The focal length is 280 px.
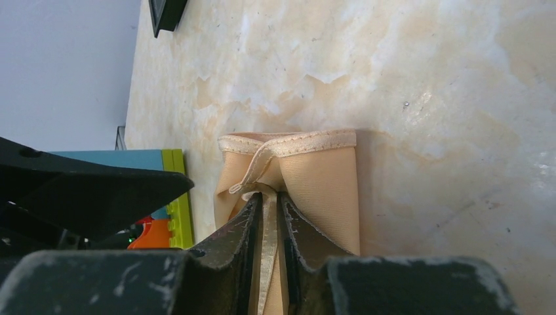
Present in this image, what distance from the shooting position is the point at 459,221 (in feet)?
0.29

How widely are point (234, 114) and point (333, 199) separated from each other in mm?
117

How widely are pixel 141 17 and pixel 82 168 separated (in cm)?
41.3

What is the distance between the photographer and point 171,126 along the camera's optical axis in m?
0.32

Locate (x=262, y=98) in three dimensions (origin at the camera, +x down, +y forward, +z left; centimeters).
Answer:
(-3.8, 17.8, 1.0)

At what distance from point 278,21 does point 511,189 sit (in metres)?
0.14

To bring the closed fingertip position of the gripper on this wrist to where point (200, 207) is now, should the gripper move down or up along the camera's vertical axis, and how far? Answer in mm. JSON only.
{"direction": "down", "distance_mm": 23}

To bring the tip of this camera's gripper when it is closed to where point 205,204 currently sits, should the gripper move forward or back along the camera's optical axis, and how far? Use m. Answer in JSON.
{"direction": "forward", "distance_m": 0.097}

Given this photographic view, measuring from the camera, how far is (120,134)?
1.984ft

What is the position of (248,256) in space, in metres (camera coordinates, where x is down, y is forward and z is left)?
(0.031, 0.092, 0.010)

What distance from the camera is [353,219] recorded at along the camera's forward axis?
116mm

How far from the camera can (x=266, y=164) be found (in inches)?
5.02

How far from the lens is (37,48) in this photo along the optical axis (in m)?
0.47

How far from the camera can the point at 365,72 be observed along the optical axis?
11.8 centimetres

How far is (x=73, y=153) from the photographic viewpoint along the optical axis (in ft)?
0.75

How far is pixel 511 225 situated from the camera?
0.258 feet

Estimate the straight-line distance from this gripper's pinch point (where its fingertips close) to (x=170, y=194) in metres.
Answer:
0.06

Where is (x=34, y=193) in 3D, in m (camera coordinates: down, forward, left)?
(0.017, 0.142, 0.124)

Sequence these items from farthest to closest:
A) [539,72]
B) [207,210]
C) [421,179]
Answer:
[207,210]
[421,179]
[539,72]

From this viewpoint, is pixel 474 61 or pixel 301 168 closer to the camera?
pixel 474 61

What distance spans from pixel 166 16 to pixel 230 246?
291 mm

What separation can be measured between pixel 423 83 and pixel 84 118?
654 millimetres

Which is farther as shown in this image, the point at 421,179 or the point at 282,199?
the point at 282,199

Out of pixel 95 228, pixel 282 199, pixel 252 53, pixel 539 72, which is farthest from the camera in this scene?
pixel 252 53

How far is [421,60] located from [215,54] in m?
0.18

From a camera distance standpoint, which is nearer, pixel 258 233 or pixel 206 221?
pixel 258 233

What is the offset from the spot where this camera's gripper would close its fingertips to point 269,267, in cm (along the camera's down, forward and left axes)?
(3.6, 0.0, 0.0)
